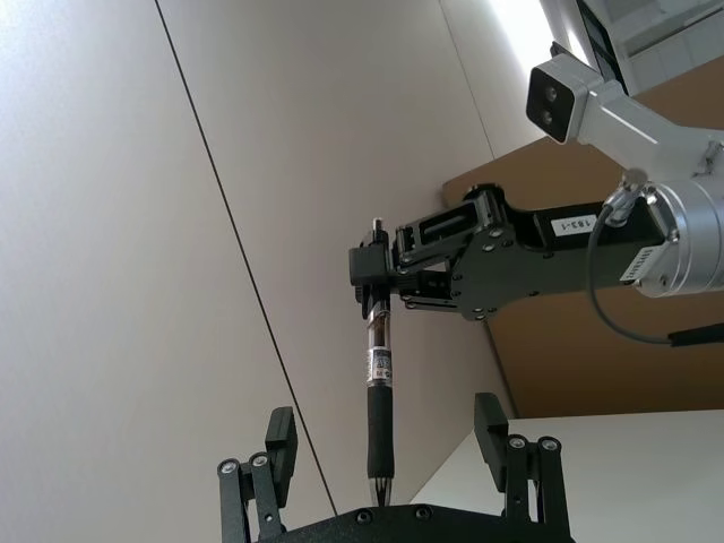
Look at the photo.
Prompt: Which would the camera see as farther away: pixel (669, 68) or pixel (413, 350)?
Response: pixel (669, 68)

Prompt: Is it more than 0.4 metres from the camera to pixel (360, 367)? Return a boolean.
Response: True

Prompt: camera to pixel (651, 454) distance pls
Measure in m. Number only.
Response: 0.681

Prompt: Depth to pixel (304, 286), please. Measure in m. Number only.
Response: 0.708

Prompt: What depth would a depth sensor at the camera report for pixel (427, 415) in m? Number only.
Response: 0.847

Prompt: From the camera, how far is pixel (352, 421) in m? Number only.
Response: 0.708

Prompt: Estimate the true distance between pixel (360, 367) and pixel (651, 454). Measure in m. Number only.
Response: 0.471

